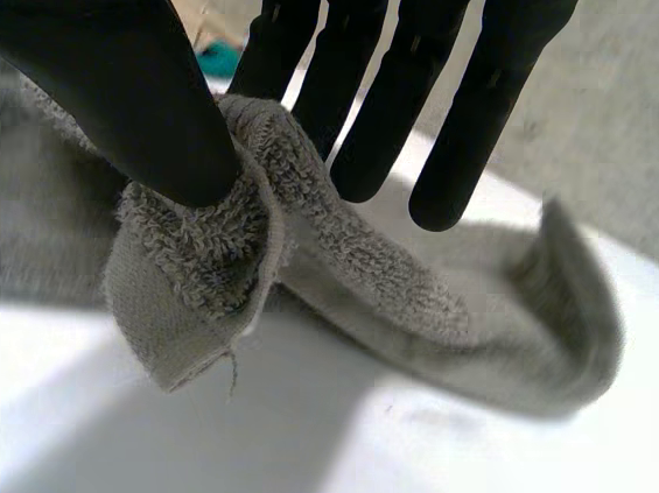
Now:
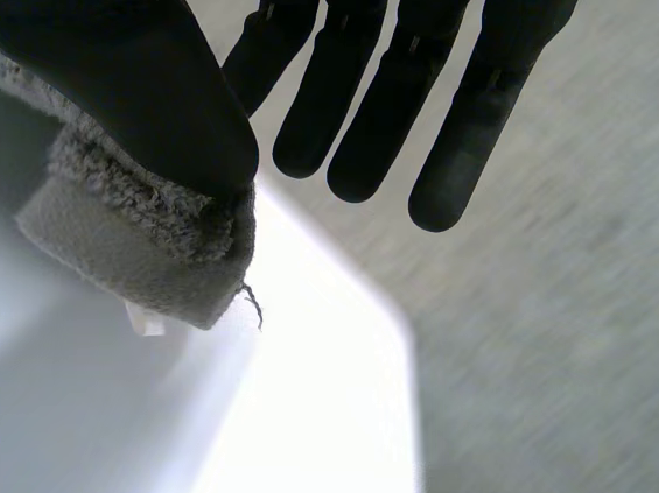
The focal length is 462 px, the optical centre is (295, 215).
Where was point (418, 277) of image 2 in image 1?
out of view
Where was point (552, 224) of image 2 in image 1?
out of view
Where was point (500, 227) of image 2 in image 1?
out of view
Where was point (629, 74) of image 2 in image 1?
out of view
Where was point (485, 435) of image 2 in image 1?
out of view
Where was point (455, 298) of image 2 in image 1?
out of view
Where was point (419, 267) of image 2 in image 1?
out of view
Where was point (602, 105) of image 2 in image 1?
out of view
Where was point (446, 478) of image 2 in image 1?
out of view
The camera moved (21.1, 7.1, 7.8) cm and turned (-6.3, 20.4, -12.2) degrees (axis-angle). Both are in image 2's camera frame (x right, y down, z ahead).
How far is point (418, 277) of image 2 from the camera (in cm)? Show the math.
In image 1: out of view, so can't triangulate
Depth ≈ 61.8 cm
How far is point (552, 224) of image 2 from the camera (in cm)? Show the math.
In image 1: out of view, so can't triangulate
Depth ≈ 56.1 cm
